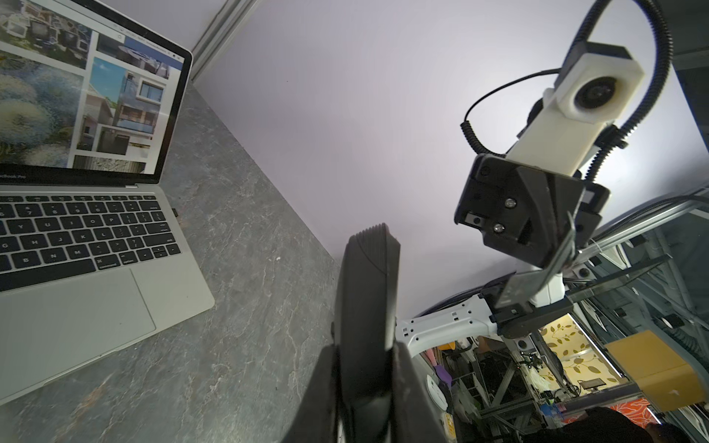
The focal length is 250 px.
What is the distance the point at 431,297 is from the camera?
2.751 ft

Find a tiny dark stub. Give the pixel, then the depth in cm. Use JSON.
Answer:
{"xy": [174, 211], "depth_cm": 41.8}

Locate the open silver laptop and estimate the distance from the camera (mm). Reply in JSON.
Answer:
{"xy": [96, 298], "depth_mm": 286}

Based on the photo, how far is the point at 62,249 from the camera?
11.17 inches

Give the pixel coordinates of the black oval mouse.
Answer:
(368, 287)

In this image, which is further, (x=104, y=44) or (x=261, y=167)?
(x=261, y=167)

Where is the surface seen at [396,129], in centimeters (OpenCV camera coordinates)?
(10.4, -22.5, 67.6)

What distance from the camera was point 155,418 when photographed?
0.925 feet

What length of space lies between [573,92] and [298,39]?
66.3 cm

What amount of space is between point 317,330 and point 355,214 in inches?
12.93

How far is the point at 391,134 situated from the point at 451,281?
0.477 metres

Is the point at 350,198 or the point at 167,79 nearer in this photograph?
the point at 167,79

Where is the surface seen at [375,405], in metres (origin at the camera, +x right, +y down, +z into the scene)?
(0.005, 0.046, 0.066)

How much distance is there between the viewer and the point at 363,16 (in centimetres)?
60.4

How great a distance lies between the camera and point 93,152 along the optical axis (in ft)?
1.070

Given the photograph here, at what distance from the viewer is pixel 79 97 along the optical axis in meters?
0.291

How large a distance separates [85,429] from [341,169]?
0.618 metres

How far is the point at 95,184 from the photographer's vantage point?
0.345 metres

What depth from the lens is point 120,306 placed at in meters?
0.300

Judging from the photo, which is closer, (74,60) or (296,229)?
(74,60)
